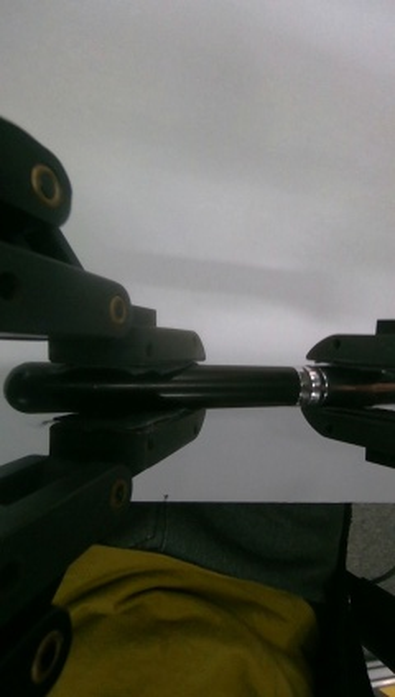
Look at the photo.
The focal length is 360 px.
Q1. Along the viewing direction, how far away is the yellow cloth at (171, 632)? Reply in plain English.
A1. Maybe 21.9 cm.

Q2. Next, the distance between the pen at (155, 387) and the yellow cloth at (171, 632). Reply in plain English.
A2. Somewhere around 21.3 cm.

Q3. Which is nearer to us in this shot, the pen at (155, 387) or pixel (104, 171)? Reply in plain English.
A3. The pen at (155, 387), I think.

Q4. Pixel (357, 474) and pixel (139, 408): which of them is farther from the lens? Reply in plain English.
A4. Pixel (357, 474), I'd say.

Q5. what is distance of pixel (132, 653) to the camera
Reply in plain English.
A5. I'd estimate 20.7 cm.

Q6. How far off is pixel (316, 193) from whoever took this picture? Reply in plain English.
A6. 17.4 cm.

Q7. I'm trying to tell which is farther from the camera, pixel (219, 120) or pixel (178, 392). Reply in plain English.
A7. Pixel (219, 120).

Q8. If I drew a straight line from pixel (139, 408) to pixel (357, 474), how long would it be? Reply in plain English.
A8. Estimated: 15.7 cm.

